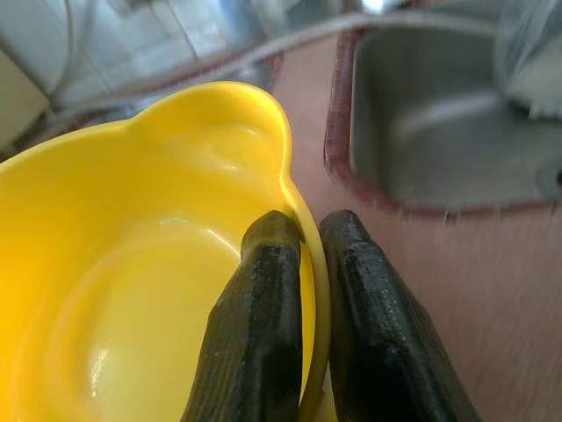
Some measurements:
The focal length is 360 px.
Question: In this picture, how far from the camera is the spot at (312, 51)?
Answer: 15.2 inches.

Question: What is the Euclidean distance between the spot at (558, 267) and the spot at (25, 61)?
Answer: Close to 30.6 inches.

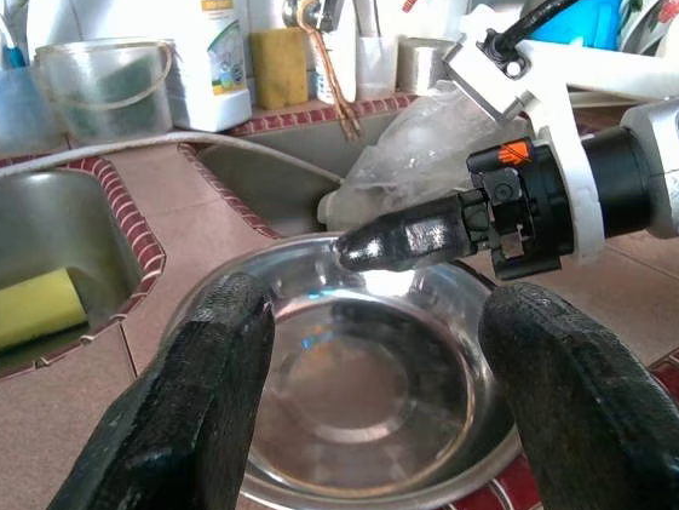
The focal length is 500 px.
Question: In this picture, how far from the camera is the spot at (604, 446)?
Answer: 2.4 inches.

Question: What is the Euclidean distance between the spot at (461, 230) and the spot at (604, 446)?
Answer: Close to 5.9 inches.

